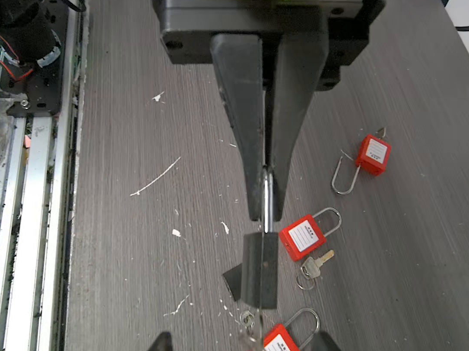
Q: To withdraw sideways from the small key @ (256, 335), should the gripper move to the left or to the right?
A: left
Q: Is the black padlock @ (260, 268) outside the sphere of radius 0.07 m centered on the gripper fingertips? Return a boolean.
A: false
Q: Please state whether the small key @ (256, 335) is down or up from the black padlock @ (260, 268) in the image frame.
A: down
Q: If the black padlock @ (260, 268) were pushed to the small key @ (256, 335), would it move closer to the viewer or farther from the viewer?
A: farther
